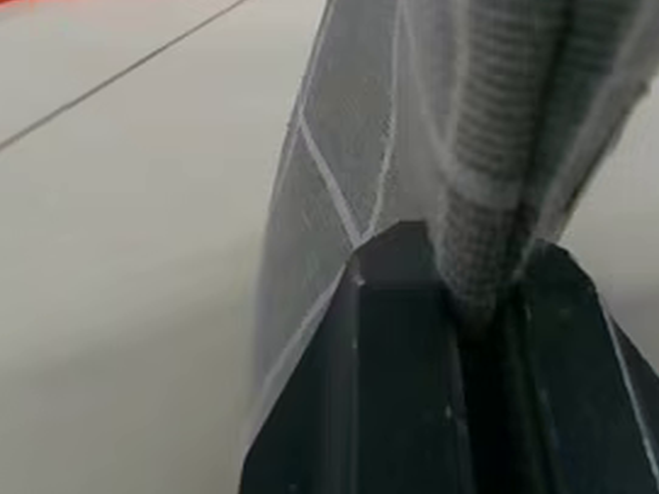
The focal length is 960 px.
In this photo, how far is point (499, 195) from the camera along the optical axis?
2.65 inches

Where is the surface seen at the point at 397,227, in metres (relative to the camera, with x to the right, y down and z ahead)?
(0.005, -0.002, 0.078)

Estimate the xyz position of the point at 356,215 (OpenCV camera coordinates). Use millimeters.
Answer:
(3, -4, 123)

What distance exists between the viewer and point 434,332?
0.219 feet

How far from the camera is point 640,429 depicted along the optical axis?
0.207 feet

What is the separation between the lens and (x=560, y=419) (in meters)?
0.06

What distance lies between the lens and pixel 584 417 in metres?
0.06

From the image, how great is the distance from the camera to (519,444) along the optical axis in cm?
6.3

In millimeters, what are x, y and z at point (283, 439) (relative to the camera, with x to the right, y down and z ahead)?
(-3, 13, 65)

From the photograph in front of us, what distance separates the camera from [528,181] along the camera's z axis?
2.62 inches

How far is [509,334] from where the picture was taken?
67mm

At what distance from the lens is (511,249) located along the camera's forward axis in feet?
0.23
